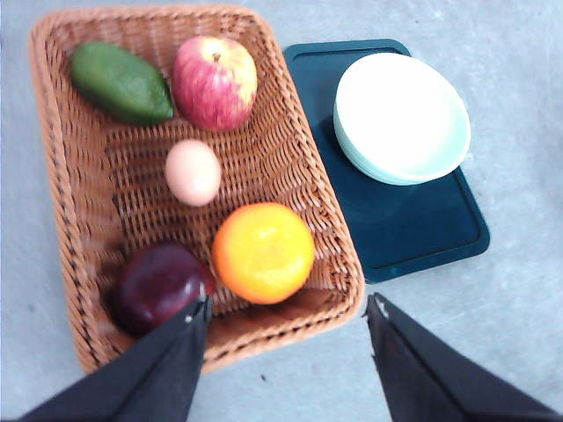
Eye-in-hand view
1. Tell me how wide the green fruit is. I need it in mm. Roughly is fine.
Approx. 51 millimetres
2. Can I get the width of the egg? I need it in mm. Roughly is fine.
Approx. 42 millimetres
3. teleop here, will the apple at (214, 72) fit between the pads at 40 millimetres open?
No
